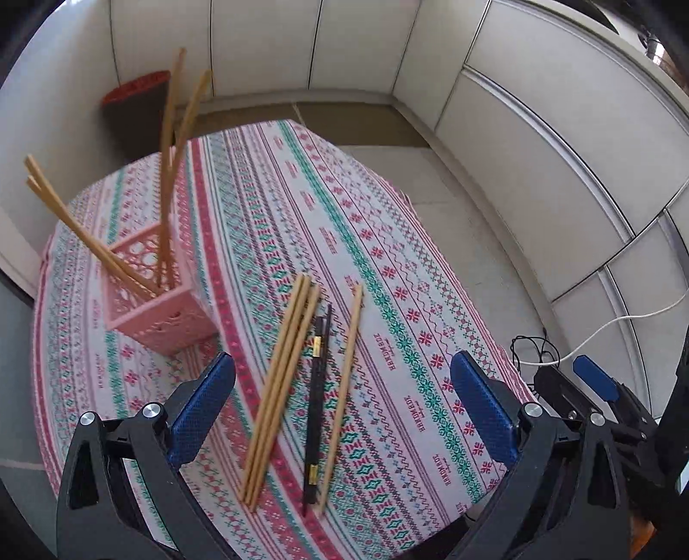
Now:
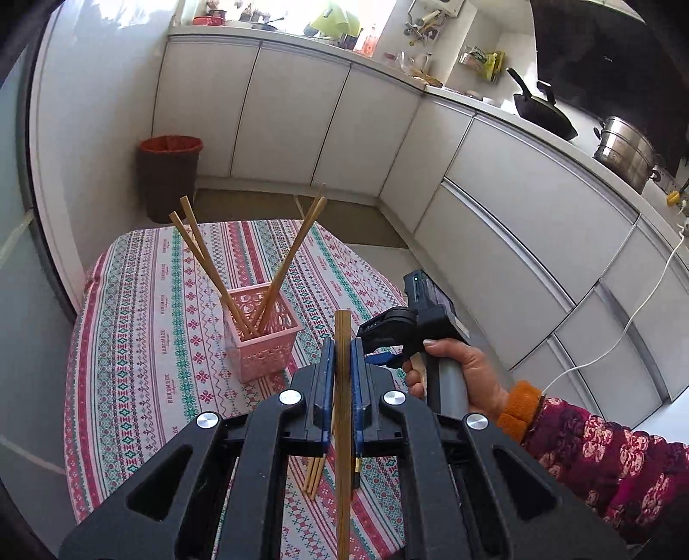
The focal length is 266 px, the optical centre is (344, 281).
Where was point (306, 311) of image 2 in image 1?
[258, 239]
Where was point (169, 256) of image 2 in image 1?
[109, 207]
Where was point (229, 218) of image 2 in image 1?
hidden
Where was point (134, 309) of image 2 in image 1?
[74, 280]
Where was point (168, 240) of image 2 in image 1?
[111, 188]
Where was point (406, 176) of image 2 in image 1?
[420, 69]
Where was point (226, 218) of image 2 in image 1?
hidden
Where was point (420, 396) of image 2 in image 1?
moved
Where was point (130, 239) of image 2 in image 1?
[78, 201]
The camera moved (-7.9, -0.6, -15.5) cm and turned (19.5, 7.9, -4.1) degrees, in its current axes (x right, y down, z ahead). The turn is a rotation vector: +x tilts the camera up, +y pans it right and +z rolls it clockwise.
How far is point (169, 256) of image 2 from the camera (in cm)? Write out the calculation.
Same point in image 1: (109, 207)
Lens distortion: too large to triangulate
Estimated depth ≈ 41.2 cm
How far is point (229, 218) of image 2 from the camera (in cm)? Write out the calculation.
Same point in image 1: hidden, so can't triangulate
Estimated depth ≈ 100.5 cm
